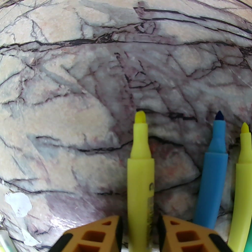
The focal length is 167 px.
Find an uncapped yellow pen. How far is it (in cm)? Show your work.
Location: (140, 157)
Opposite edges: (127, 181), (154, 181)
Apparent span = 154 − 127 = 27 px
Real span ≈ 1.5 cm
Depth = focal length × real span / apparent span = 167 × 1.5 / 27 = 9.3 cm
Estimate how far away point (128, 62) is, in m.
0.105
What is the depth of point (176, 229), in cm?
6.7
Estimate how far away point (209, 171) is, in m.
0.086
